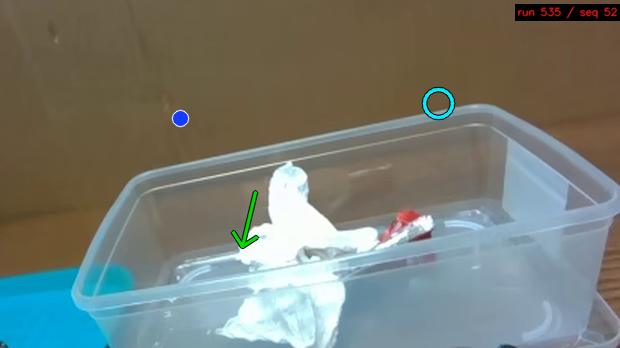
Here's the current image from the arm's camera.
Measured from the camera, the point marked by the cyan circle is 60 centimeters away.
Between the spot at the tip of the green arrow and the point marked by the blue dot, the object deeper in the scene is the point marked by the blue dot.
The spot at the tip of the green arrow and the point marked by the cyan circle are 32 centimeters apart.
